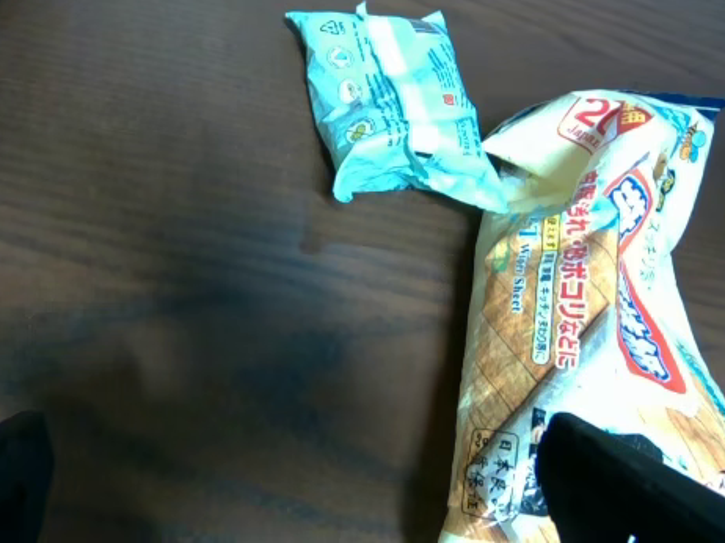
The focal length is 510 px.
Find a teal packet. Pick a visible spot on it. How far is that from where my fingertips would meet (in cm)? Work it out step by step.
Where the fingertips would meet: at (285, 441), depth ~ 9.5 cm
Teal packet: at (389, 94), depth ~ 21.7 cm
Ahead = object depth - fingertip depth = 21.7 - 9.5 = 12.2 cm
Right of the fingertips ~ 4.3 cm
Down from the fingertips ~ -10.5 cm
Distance = sqrt(ahead**2 + right**2 + down**2) = sqrt(12.2**2 + 4.3**2 + (-10.5)**2) = 16.7 cm
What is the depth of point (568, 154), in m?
0.211
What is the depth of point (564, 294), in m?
0.174
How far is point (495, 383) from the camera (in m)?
0.169
